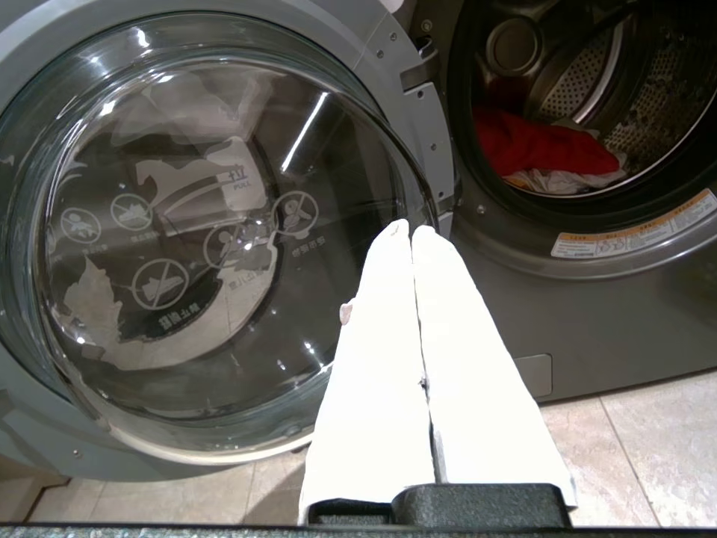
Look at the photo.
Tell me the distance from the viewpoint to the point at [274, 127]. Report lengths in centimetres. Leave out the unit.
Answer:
45.1
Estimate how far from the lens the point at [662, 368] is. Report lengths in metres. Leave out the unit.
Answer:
0.835
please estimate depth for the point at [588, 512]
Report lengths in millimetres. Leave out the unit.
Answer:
723
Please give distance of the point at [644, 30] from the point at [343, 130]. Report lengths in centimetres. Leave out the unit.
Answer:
89.6
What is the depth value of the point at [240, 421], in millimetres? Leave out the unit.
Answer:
528
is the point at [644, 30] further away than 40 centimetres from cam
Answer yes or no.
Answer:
Yes
